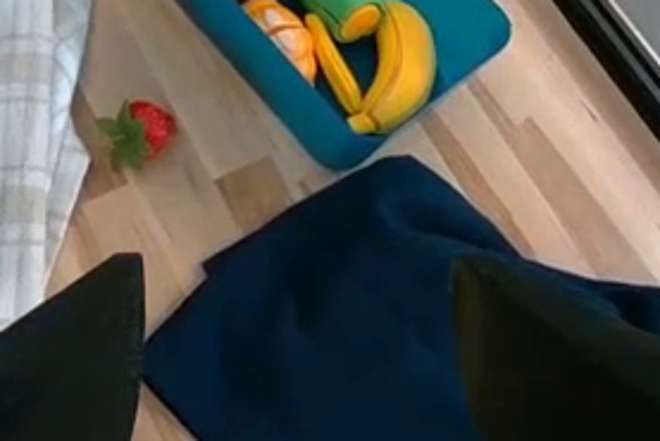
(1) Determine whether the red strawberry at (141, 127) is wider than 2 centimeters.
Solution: yes
